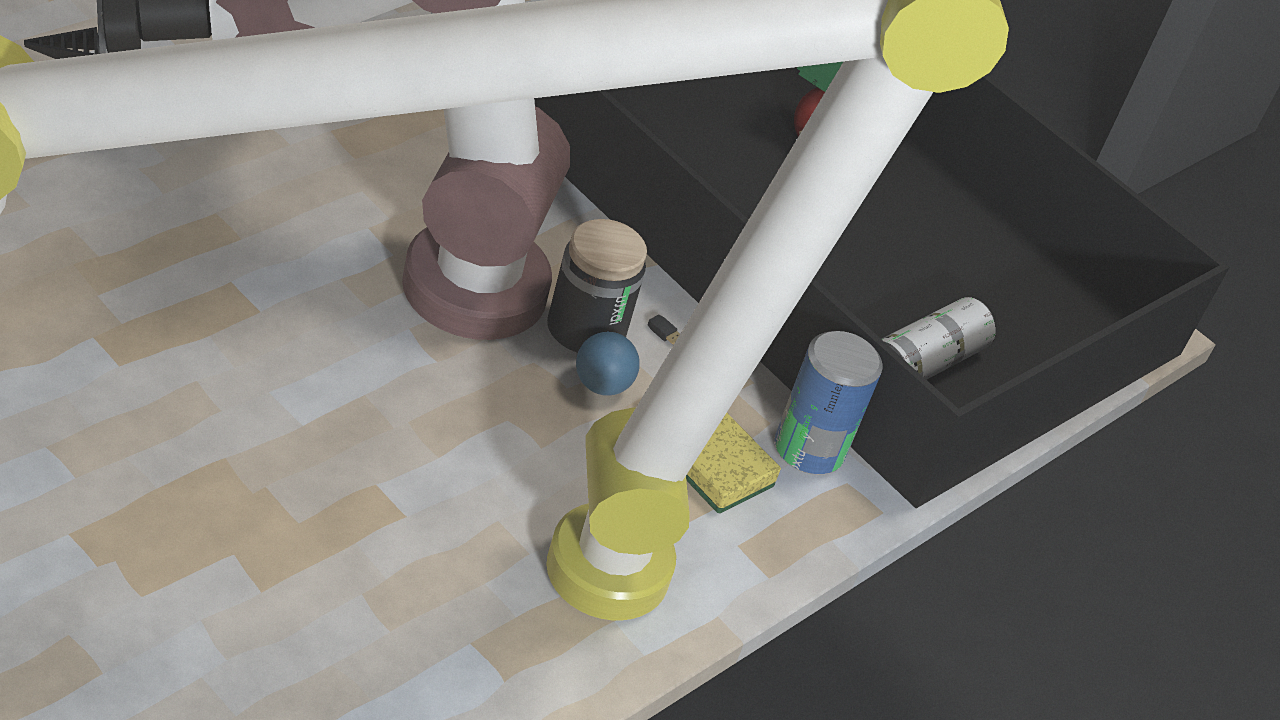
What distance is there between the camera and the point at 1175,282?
200.2 centimetres

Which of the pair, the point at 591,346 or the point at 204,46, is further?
the point at 591,346

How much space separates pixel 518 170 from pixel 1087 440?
4.533 ft

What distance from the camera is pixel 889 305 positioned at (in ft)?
6.532

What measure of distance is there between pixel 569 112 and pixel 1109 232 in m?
0.554

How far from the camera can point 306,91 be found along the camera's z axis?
127.9 cm

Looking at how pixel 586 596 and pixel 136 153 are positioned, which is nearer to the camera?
pixel 586 596

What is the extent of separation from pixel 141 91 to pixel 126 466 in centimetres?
46.1

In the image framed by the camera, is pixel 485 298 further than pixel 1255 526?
No

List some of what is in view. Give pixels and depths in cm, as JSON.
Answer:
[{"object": "can", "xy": [945, 336], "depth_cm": 189.8}, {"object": "jar", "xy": [597, 282], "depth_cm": 179.0}]

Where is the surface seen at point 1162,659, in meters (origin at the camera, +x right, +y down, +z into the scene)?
(0.670, 0.384, 2.612)

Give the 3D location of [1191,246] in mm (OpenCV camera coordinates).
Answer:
(534, -110, 1973)

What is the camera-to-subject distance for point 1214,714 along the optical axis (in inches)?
100.96

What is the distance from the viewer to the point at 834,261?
2.021 metres

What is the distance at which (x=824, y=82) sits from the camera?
2077mm

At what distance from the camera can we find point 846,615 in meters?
2.551

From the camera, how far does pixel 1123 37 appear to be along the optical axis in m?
3.654

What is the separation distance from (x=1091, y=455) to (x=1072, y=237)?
0.838m
